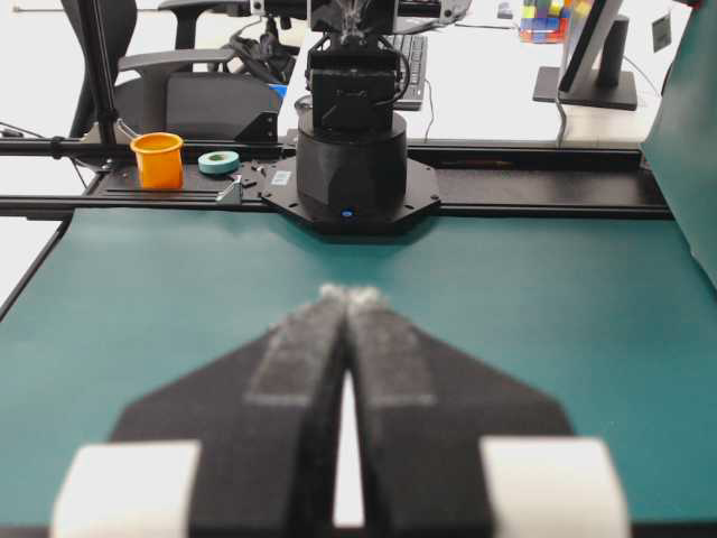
Which is the far one, point [605, 86] or point [691, 175]?
[A] point [605, 86]
[B] point [691, 175]
A
Tell me the distance from the viewpoint to point [444, 152].
[A] 13 in
[B] 23 in
[C] 38 in
C
Between point [38, 262] and point [444, 152], what's the distance?
[A] 9 in
[B] 21 in
[C] 30 in
[D] 14 in
B
